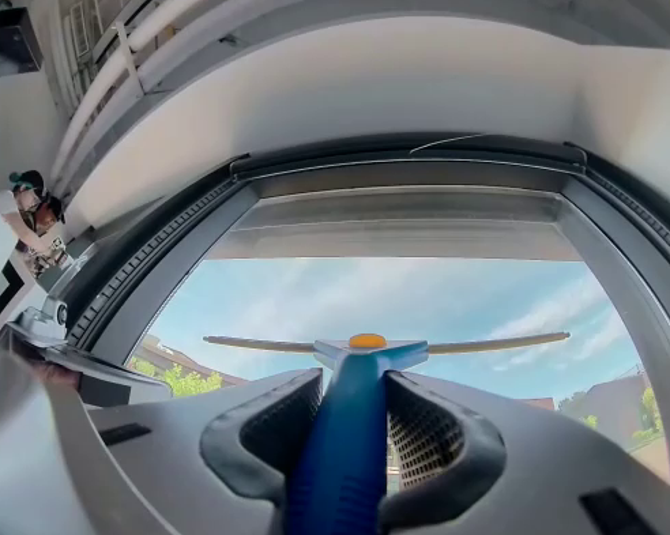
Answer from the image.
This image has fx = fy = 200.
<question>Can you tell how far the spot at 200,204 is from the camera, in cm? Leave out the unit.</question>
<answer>36.6</answer>
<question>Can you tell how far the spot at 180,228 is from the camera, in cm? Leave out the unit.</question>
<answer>32.2</answer>
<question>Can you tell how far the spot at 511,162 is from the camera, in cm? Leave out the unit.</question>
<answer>27.5</answer>
